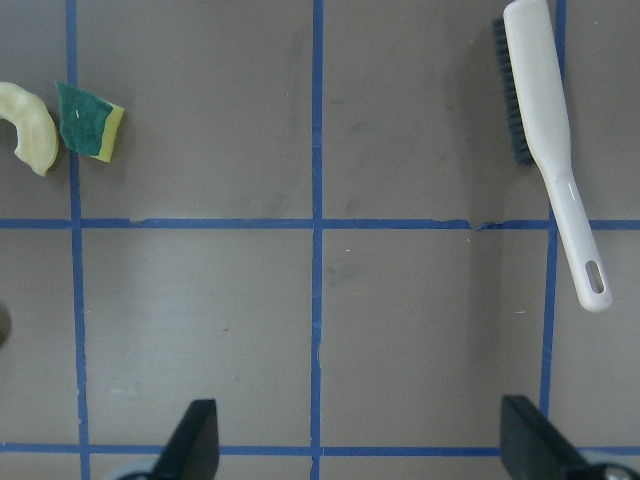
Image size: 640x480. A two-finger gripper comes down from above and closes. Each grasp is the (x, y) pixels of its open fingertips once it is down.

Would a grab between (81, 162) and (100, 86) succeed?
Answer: Yes

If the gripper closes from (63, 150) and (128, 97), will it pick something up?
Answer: Yes

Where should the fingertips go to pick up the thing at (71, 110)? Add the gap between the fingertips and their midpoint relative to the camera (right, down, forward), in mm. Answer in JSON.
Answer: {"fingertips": [[78, 162], [98, 84]], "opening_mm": 79, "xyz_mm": [-234, -112, 456]}

